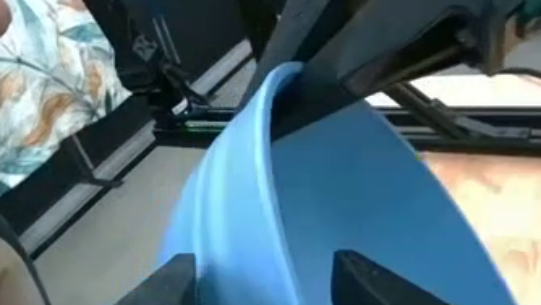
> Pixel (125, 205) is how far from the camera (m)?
It's roughly 2.499 m from the lens.
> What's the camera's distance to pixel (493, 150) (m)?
Around 0.622 m.
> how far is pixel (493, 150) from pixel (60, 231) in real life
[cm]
The distance is about 226.4 cm.
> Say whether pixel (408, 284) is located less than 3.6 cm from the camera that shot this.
no
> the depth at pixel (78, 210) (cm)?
253.9 cm, roughly.
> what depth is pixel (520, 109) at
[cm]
Roughly 63.1 cm from the viewpoint.
